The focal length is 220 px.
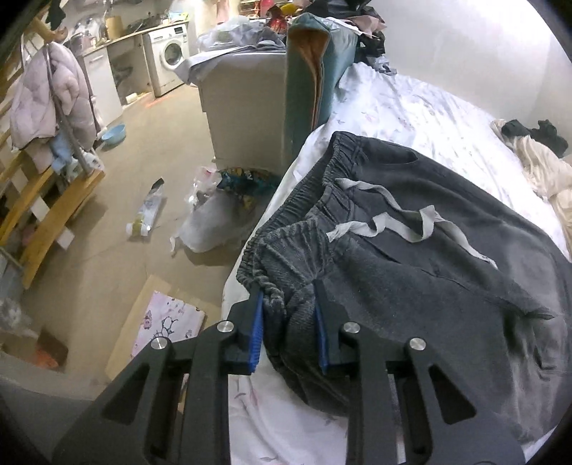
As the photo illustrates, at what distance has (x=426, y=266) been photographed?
0.204 metres

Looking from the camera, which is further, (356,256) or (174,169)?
(174,169)

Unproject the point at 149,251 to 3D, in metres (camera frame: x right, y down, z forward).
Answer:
(-0.503, 0.082, 0.693)

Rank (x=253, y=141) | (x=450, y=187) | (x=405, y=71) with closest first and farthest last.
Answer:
1. (x=450, y=187)
2. (x=253, y=141)
3. (x=405, y=71)

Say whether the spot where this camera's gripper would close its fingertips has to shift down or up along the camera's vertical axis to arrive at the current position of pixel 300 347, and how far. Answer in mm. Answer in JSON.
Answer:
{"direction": "down", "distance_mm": 26}

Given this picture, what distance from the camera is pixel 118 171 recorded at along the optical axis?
0.979 m

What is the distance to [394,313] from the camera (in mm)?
164

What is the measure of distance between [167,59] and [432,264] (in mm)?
2569

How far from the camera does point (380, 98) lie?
0.498m

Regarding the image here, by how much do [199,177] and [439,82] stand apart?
150.7cm

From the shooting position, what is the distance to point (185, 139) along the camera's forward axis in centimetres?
112.8

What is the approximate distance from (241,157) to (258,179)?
127 mm

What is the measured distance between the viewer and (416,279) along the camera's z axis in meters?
0.185

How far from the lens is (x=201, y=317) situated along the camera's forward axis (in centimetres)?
46.2

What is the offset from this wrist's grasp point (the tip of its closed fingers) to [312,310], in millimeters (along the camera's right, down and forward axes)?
(13, 6, -27)

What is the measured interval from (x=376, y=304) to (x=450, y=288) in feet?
0.326

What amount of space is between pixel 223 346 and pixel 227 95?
0.664m

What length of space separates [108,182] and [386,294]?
1.352 m

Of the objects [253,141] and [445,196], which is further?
[253,141]

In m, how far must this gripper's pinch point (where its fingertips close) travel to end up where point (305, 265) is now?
0.021

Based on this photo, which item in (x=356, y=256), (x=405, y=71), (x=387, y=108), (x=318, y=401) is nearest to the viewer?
(x=318, y=401)

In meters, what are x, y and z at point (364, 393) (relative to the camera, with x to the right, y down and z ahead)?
(0.022, 0.045, 0.045)

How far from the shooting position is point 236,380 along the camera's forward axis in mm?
134

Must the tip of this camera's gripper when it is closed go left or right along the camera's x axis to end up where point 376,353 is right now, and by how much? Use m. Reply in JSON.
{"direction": "right", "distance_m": 0.031}

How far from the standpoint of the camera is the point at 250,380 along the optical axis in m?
0.134

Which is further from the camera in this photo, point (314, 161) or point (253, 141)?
point (253, 141)

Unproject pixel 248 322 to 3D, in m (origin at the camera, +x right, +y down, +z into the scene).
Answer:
(-0.015, 0.038, 0.084)
